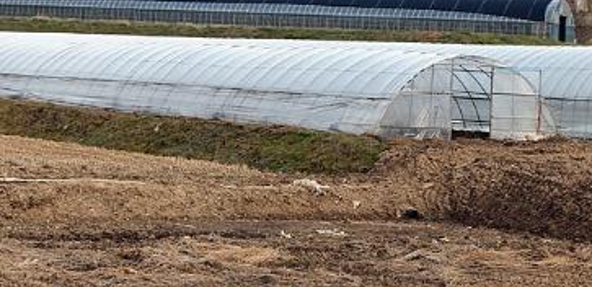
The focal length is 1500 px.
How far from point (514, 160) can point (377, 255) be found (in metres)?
8.56

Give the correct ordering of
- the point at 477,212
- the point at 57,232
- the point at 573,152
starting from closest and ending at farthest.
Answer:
the point at 57,232 → the point at 477,212 → the point at 573,152

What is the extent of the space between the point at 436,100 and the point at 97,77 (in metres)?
11.3

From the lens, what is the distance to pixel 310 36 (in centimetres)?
6043

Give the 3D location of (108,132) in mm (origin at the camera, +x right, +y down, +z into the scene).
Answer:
(-4460, -252, 35846)

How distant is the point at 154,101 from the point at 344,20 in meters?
26.4

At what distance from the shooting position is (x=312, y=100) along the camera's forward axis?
111 feet

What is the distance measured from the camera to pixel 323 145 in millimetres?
30901

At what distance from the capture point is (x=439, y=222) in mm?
24992

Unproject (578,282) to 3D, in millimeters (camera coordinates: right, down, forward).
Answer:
(3256, 1609, 17286)

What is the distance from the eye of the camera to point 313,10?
210 ft

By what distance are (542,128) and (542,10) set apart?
25634 millimetres

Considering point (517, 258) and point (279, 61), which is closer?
point (517, 258)

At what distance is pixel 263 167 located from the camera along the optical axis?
3046 cm

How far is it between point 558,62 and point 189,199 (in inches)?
572

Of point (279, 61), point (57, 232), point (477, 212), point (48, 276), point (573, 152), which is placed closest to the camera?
point (48, 276)

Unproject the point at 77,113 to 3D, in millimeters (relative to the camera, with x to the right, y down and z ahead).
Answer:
(-5597, -773, 38618)

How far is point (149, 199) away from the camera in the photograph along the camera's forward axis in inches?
950

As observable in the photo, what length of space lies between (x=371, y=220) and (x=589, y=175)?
3794mm

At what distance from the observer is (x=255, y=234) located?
71.7 ft

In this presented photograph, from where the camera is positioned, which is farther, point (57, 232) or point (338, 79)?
point (338, 79)

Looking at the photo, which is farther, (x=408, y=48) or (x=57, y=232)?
(x=408, y=48)

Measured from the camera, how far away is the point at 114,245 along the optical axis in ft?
65.8
